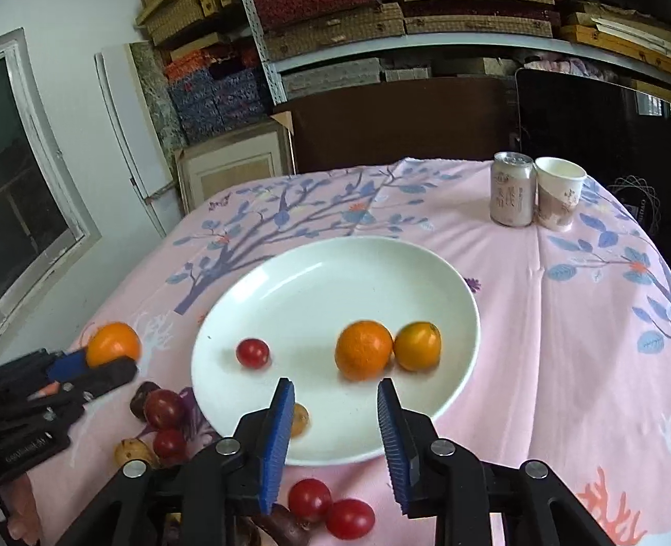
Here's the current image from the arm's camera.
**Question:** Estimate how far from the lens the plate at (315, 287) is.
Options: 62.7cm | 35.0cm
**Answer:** 35.0cm

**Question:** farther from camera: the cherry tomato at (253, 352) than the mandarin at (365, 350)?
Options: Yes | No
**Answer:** Yes

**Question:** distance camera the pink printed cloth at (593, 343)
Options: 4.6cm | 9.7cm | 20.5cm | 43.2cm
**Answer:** 20.5cm

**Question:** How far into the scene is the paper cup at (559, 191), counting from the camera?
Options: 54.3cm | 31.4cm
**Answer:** 31.4cm

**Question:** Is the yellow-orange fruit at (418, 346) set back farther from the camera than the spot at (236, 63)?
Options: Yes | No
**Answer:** No

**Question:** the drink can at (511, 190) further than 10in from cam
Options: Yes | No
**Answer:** Yes

